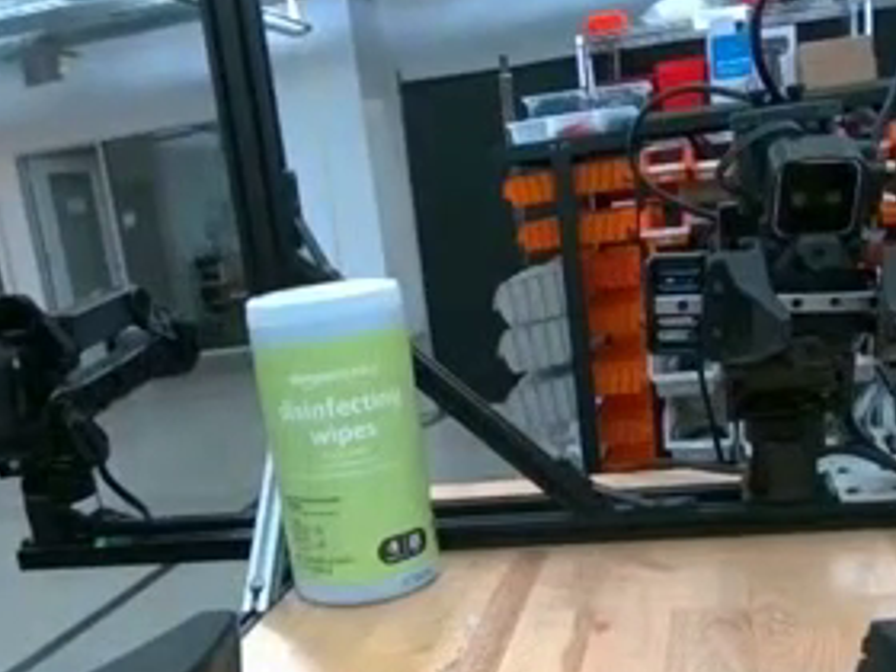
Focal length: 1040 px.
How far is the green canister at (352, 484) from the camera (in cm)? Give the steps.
Physical span: about 21.1 cm
Opposite edges: (320, 287), (372, 599)
Apparent span = sqrt((372 - 320)^2 + (599 - 287)^2) = 316 px
Distance = focal length * physical span / apparent span = 1040 * 21.1 / 316 = 69.4 cm
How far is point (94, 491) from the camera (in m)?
0.891
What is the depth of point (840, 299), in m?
0.563
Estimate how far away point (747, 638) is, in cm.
57.8
